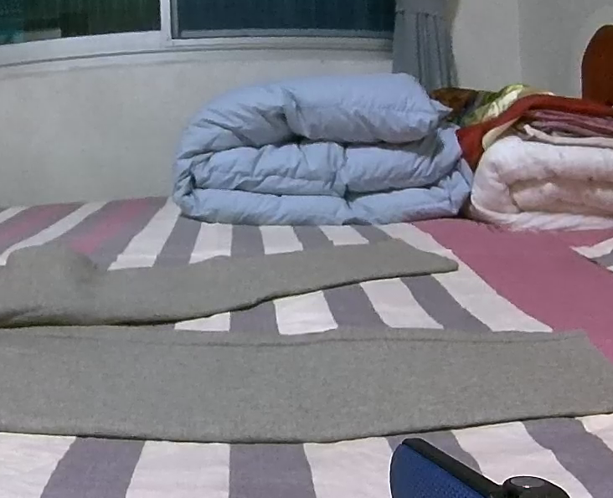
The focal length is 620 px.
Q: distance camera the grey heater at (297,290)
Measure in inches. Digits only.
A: No grey heater in view
